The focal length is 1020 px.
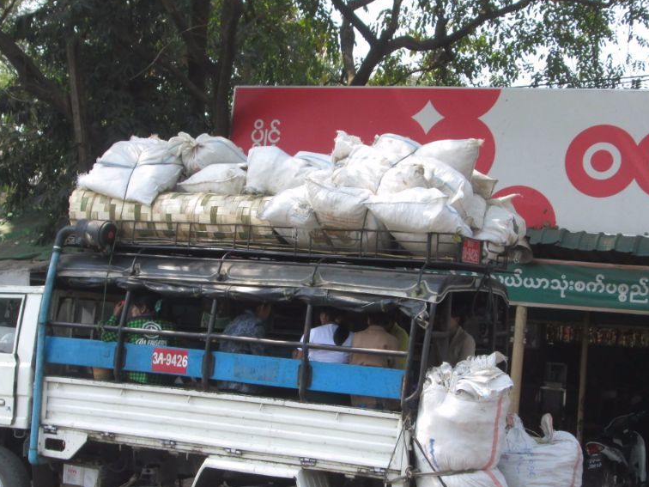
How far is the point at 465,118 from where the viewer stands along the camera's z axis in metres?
11.8

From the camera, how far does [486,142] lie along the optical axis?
11.6 m

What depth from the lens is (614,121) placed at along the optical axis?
36.7 feet

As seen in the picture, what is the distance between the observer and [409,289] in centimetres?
665

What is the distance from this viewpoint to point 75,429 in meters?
7.76

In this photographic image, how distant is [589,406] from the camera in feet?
44.5

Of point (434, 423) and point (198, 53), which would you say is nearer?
point (434, 423)

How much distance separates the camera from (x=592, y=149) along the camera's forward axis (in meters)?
11.2

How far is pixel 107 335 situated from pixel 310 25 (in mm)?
8930

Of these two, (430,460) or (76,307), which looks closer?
(430,460)

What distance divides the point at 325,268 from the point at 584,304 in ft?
12.1

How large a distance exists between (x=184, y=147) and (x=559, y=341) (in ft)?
22.7

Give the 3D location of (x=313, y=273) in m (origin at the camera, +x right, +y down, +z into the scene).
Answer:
(-0.07, 0.21, 7.08)

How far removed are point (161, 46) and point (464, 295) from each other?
7.26m

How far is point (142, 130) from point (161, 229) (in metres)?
5.13

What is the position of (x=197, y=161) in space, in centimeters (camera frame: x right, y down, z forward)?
(-105, -67, 846)

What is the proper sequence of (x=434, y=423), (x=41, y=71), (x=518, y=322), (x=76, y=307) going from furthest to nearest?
(x=41, y=71) → (x=518, y=322) → (x=76, y=307) → (x=434, y=423)

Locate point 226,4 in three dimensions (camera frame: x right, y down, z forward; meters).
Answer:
(-1.15, -2.79, 12.18)

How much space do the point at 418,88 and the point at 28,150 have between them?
528 centimetres

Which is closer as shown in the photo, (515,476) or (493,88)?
(515,476)

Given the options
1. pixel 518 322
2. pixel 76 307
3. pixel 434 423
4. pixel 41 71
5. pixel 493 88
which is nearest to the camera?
pixel 434 423

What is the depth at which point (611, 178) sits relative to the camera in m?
11.1

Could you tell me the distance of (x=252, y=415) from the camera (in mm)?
7039
